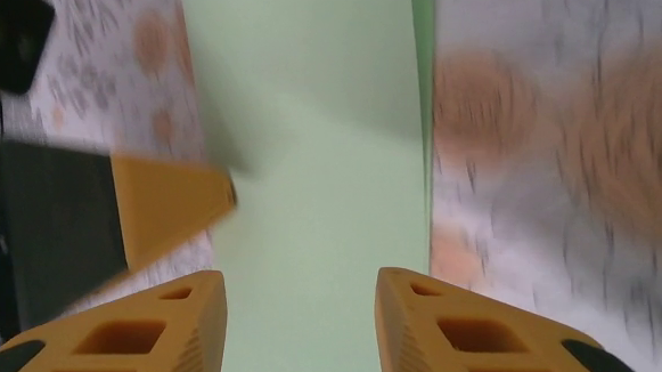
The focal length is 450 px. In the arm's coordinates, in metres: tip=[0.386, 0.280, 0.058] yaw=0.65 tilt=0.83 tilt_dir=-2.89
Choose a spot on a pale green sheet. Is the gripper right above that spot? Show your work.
Pale green sheet: pixel (301, 19)
Going straight down, the gripper lands at: (408, 234)
Gap right in the image ≈ -0.039 m
Gap up in the image ≈ 0.058 m
Image right, in the arm's axes = (cos(yaw), sin(yaw)) = (cos(0.65), sin(0.65)) = (0.796, 0.605)
Image up, in the arm's axes = (-sin(yaw), cos(yaw)) = (-0.605, 0.796)
Move = gap right * image right + gap up * image up = -0.039 * (0.796, 0.605) + 0.058 * (-0.605, 0.796) = (-0.066, 0.023) m
Goal = tip + move = (0.386, 0.280) + (-0.066, 0.023) = (0.320, 0.303) m
Distance to move = sqrt((-0.066)^2 + 0.023^2) = 0.070 m
Lined up (within 0.02 m)? 0.070 >= 0.02, so no
